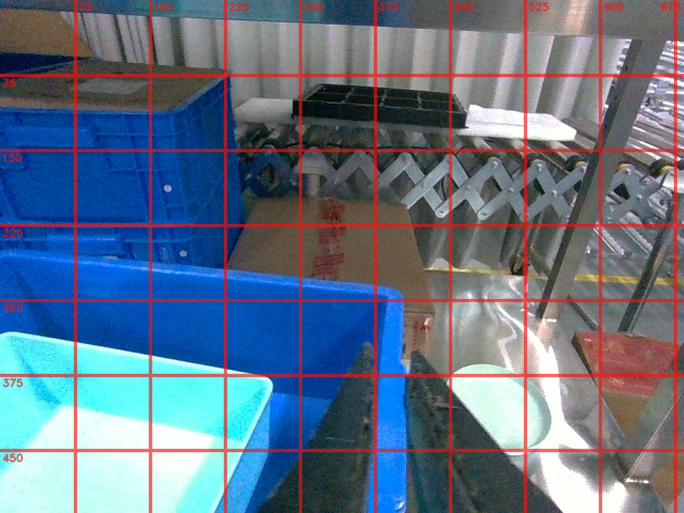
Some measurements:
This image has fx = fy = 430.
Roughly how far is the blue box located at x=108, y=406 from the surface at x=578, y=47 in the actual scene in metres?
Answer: 1.61 m
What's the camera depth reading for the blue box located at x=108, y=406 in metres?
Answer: 0.50 m
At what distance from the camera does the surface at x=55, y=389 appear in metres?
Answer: 0.50 m
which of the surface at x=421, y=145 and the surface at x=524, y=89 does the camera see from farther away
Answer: The surface at x=524, y=89
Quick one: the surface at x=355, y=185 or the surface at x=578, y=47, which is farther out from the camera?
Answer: The surface at x=578, y=47
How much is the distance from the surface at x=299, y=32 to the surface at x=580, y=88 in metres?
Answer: 1.00 m
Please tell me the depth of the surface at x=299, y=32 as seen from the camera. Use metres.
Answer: 1.48 m
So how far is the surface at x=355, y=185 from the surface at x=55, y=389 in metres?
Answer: 0.78 m
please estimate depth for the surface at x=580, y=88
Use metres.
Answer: 1.48 m
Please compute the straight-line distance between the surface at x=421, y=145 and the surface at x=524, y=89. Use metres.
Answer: 0.63 m
